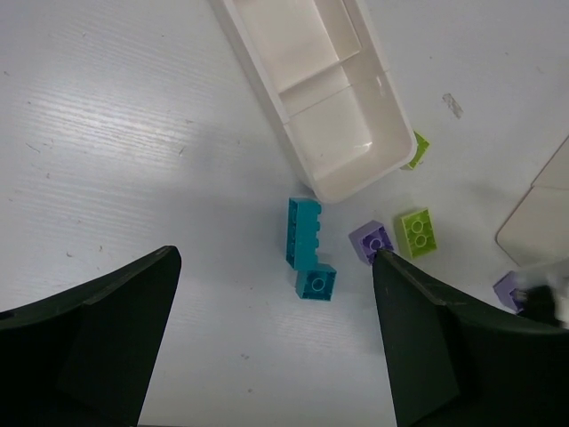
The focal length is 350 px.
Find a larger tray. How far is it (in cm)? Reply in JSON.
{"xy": [355, 173], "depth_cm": 33.8}
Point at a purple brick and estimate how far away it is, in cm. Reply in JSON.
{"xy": [509, 289], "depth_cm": 39.8}
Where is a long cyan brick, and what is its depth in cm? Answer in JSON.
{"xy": [302, 231], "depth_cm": 31.3}
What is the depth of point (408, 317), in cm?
10.0
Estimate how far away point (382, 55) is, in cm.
27.1
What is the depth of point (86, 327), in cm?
8.5
